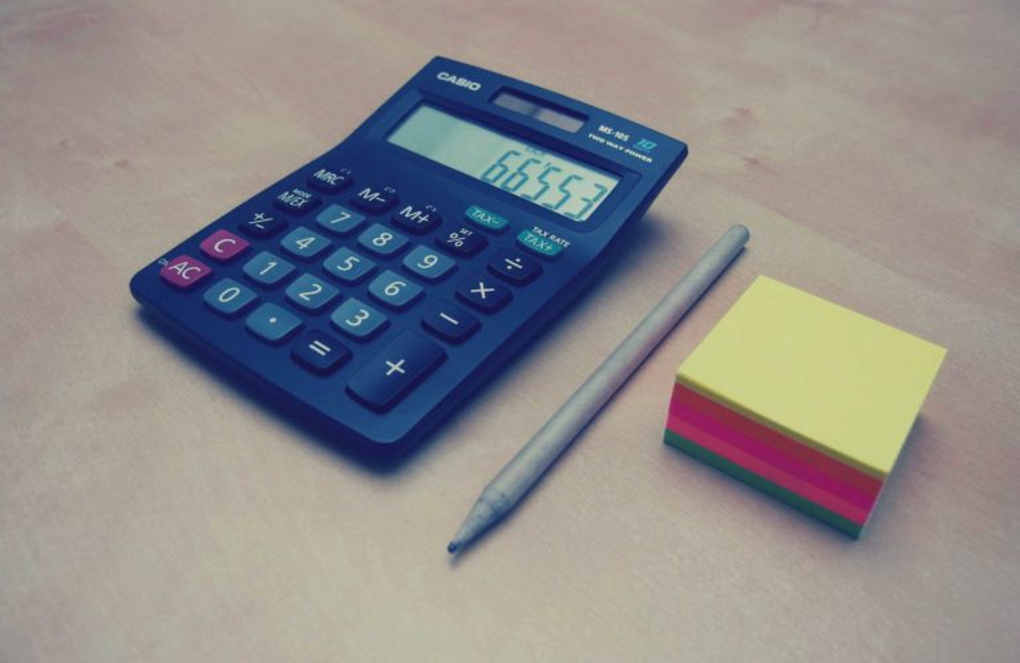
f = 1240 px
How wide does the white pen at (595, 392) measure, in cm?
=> about 0.9 cm
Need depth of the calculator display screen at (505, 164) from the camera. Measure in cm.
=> about 44.8 cm
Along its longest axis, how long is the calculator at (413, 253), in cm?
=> about 16.9 cm
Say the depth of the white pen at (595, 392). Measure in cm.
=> about 38.5 cm
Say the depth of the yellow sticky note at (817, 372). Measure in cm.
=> about 35.8 cm
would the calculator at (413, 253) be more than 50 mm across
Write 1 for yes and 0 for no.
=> 1
